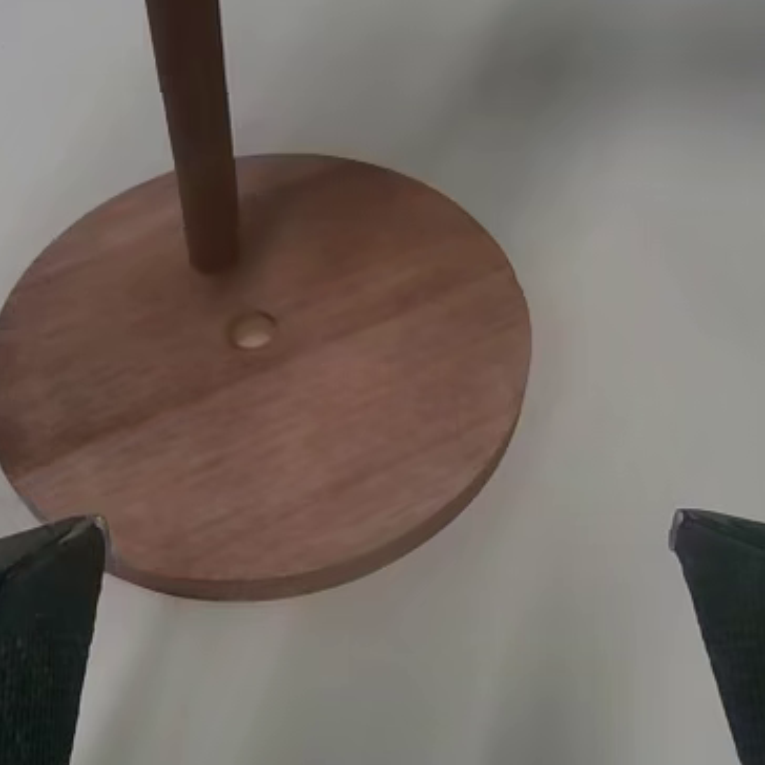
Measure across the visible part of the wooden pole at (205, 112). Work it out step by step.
True span ≈ 1.2 cm
Edges: (166, 116), (227, 110)
Apparent span = √((227 − 166)² + (116 − 110)²) = 61 px
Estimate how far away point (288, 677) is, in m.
0.175
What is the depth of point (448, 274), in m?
0.217
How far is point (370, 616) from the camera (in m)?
0.180
